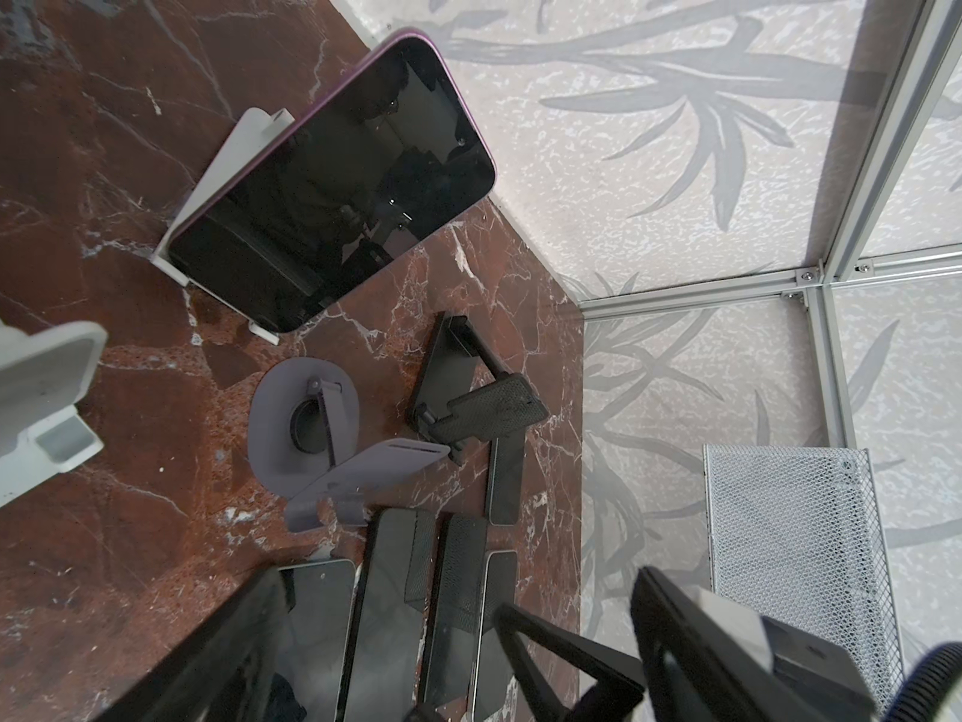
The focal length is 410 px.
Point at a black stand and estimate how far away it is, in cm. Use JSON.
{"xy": [446, 374], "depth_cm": 38.4}
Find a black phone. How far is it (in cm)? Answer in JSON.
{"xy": [378, 166], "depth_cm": 17.4}
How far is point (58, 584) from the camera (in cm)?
16.4
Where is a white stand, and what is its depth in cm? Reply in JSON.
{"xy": [258, 126], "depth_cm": 23.9}
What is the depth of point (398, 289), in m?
0.349
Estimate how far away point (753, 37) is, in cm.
34.8
